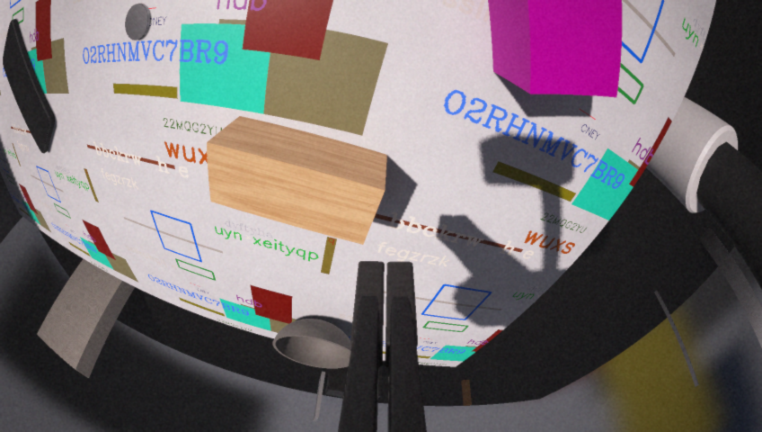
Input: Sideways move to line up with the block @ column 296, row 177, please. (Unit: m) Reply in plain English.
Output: The left/right displacement of the block @ column 296, row 177 relative to the tool tip is 0.040 meters left.
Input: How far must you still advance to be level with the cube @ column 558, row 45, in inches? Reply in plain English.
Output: For the fingertips to be even with the cube @ column 558, row 45, the arm must advance 1.3 inches.
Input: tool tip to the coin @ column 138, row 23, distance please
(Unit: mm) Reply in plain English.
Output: The Euclidean distance from the gripper fingertips to the coin @ column 138, row 23 is 199 millimeters.
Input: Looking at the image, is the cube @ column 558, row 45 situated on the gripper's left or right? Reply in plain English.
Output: The cube @ column 558, row 45 lies to the gripper's right.
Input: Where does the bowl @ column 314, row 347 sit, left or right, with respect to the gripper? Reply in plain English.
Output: Aligning the TCP with the bowl @ column 314, row 347 requires a shift to the left.
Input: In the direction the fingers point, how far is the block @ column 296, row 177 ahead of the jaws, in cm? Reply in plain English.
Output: The fingertips would draw even with the block @ column 296, row 177 after a forward move of 4.3 centimeters.
